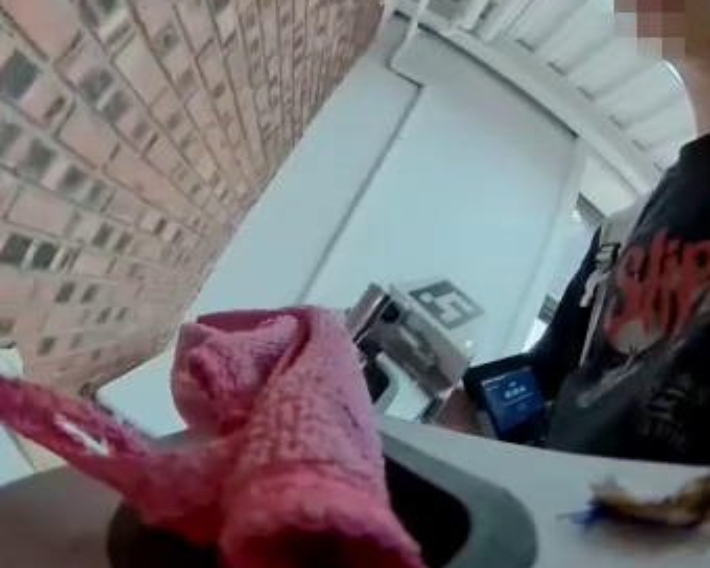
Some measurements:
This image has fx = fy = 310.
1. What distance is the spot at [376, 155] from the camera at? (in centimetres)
Maybe 140.6 cm.
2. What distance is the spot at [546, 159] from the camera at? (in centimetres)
Maybe 157.1 cm.
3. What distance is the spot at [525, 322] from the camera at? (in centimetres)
Maybe 146.6 cm.
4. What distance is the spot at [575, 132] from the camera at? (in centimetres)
Maybe 163.4 cm.
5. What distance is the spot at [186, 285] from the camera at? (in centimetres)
Maybe 105.3 cm.
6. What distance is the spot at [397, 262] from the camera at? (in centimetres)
Maybe 138.8 cm.
